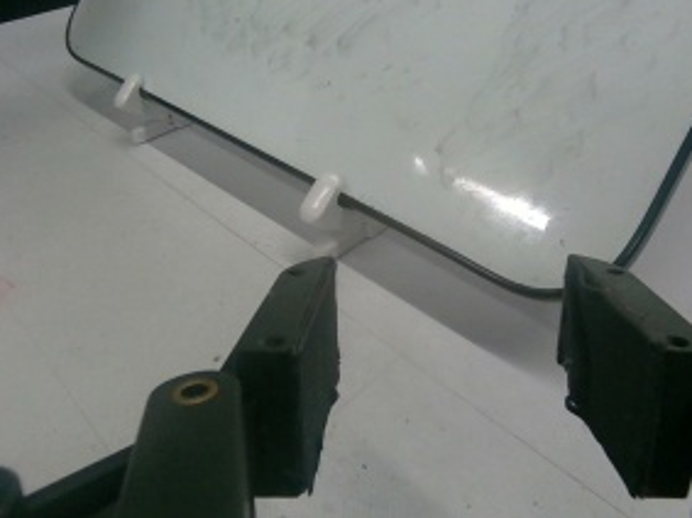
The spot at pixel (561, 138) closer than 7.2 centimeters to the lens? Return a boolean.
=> false
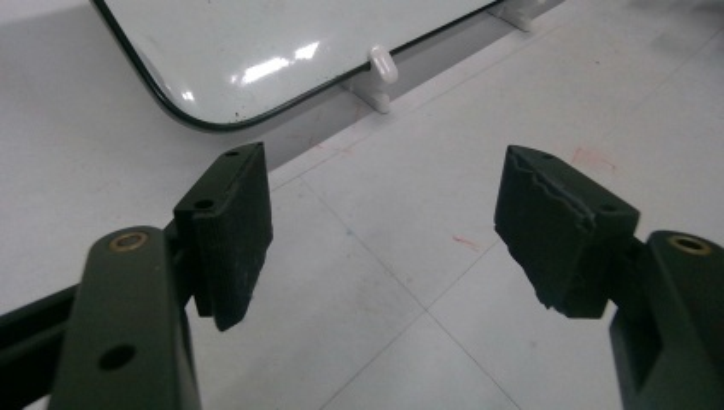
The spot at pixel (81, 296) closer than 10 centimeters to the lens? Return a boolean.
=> true
